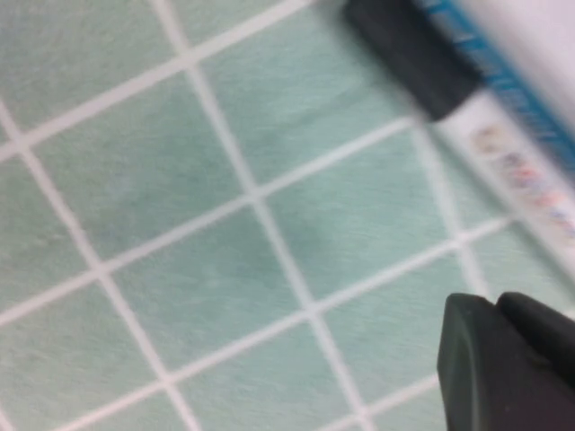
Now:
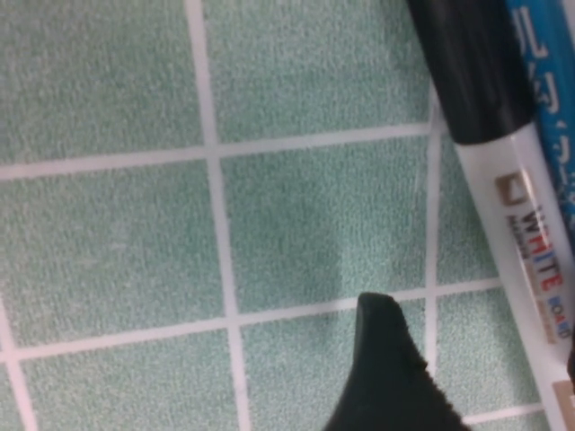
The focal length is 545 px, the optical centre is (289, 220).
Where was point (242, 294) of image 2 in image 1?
[310, 289]
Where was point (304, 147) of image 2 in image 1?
[318, 168]
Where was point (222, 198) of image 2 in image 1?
[273, 225]
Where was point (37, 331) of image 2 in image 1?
[179, 359]
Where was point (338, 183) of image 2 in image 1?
[354, 185]
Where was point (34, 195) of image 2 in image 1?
[147, 265]
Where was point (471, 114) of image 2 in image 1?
[430, 102]
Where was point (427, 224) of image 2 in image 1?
[436, 191]
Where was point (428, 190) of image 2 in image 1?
[427, 166]
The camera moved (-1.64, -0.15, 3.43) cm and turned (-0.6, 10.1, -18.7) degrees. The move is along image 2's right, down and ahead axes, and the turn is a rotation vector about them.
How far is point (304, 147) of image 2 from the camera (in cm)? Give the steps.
Same point in image 1: (318, 168)
Lens distortion: small
Without the rotation = (318, 168) rotated by (0.6, -10.1, 18.7) degrees = (239, 159)
Disparity in x = 239 - 304 = -65 px
Pixels from centre = 239 - 289 = -50 px
Depth = (focal length * move right - pixels from centre * move ahead) / disparity = (545 * (-1.64) - (-50) * 3.43) / (-65) = (-893.8 - (-171.5)) / (-65) = -722.3 / (-65) = 11.1 cm
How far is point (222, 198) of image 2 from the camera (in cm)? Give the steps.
Same point in image 1: (273, 225)
Lens distortion: small
Without the rotation = (273, 225) rotated by (0.6, -10.1, 18.7) degrees = (177, 198)
Disparity in x = 177 - 222 = -45 px
Pixels from centre = 177 - 289 = -112 px
Depth = (focal length * move right - pixels from centre * move ahead) / disparity = (545 * (-1.64) - (-112) * 3.43) / (-45) = (-893.8 - (-384.16)) / (-45) = -509.64 / (-45) = 11.3 cm
